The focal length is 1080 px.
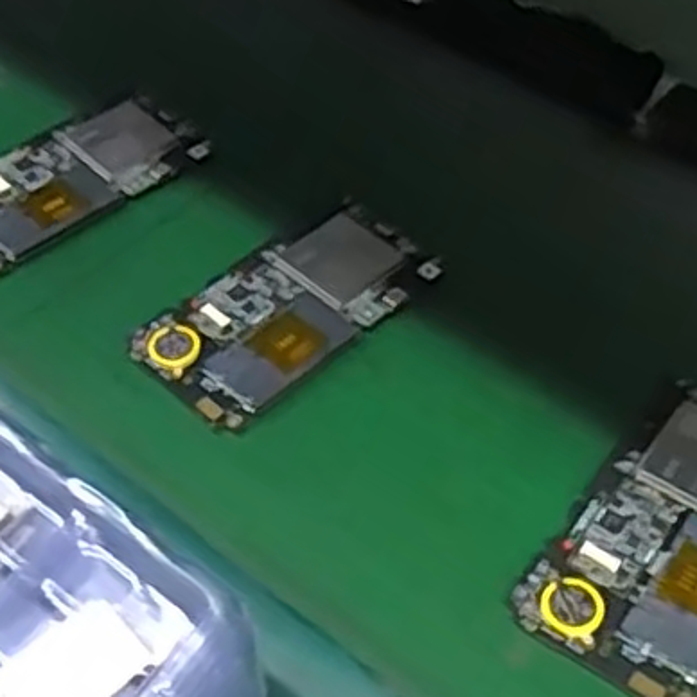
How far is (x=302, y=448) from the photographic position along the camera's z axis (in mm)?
405

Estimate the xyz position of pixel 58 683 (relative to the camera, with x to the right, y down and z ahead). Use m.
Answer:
(-0.071, 0.082, 0.257)

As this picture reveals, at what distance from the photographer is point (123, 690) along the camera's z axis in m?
0.25

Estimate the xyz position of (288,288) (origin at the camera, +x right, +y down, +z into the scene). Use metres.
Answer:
(-0.025, -0.025, 0.453)

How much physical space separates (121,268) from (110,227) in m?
0.03

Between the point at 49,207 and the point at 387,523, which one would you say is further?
the point at 49,207

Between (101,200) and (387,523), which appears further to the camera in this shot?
(101,200)

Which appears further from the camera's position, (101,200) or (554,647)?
(101,200)

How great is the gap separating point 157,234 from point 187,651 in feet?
0.86

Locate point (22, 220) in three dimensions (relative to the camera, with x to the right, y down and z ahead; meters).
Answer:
(-0.146, -0.057, 0.481)

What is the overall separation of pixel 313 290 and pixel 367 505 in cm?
10.6

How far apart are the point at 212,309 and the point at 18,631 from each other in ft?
0.65

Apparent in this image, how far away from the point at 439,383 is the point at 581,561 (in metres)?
0.10

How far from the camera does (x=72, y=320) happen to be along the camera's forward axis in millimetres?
445

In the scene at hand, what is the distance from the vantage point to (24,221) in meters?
0.48

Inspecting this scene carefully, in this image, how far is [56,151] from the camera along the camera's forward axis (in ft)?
1.67

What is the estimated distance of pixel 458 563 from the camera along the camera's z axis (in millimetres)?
373

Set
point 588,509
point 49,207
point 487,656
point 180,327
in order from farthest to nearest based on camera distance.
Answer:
point 49,207 → point 180,327 → point 588,509 → point 487,656

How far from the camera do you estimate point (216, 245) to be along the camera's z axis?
0.48 m

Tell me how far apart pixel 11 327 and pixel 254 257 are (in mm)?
105

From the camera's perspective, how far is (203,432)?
408 mm

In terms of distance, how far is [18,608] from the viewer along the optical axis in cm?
26.9

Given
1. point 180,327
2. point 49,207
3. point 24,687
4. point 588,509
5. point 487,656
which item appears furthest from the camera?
point 49,207
